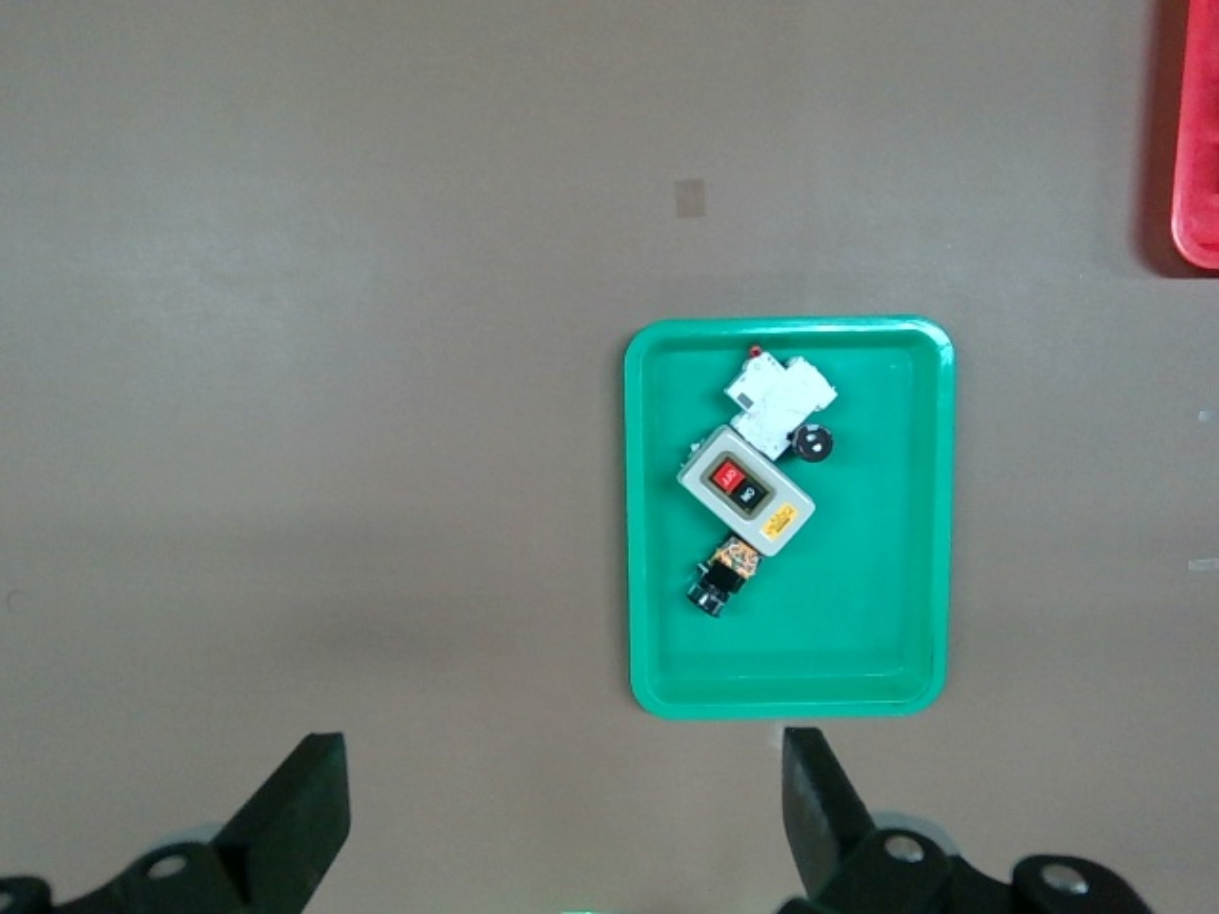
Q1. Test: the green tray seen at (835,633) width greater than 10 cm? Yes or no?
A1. yes

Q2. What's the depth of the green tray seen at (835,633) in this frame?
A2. 24.8 in

